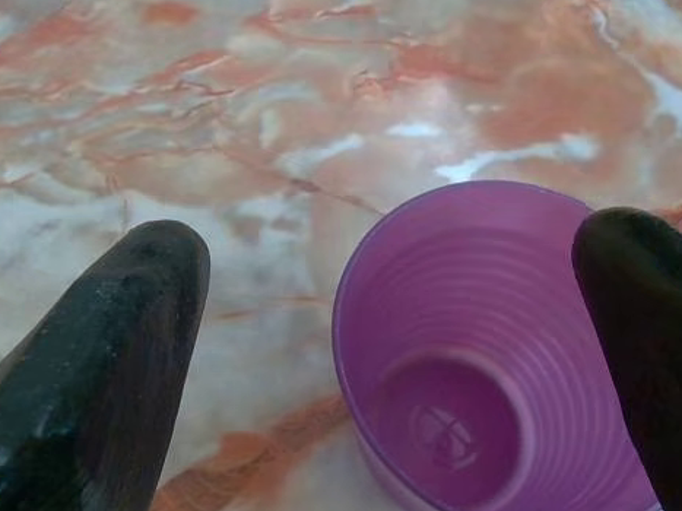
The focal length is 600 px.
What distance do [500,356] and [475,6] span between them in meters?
0.200

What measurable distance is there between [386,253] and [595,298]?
55 millimetres

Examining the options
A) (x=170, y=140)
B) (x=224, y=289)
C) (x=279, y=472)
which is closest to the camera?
(x=279, y=472)

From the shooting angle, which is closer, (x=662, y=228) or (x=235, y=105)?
(x=662, y=228)

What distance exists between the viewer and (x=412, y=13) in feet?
0.992

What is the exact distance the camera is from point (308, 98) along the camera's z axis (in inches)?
10.57

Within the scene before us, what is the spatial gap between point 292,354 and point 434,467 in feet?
0.193

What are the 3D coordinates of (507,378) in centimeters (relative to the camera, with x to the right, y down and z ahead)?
(5.6, 4.1, 20.1)

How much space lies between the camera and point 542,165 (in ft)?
0.824

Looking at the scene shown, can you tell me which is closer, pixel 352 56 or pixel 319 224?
pixel 319 224

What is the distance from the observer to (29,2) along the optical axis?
299 millimetres

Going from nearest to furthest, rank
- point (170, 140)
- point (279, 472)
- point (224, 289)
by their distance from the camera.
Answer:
1. point (279, 472)
2. point (224, 289)
3. point (170, 140)

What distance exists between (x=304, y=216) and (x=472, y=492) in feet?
0.377

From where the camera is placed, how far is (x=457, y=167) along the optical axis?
250 millimetres

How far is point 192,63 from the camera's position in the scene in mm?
279

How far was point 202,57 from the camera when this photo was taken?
0.280 m

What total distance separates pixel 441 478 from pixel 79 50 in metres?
0.248

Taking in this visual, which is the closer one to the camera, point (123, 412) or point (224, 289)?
point (123, 412)

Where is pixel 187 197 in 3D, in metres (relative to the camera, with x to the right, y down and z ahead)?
(-0.062, -0.023, 0.238)

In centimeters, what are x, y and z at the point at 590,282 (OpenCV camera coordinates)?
(4.1, 0.4, 9.7)

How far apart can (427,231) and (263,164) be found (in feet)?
0.396

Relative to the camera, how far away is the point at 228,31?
291 mm

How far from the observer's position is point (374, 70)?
0.915ft
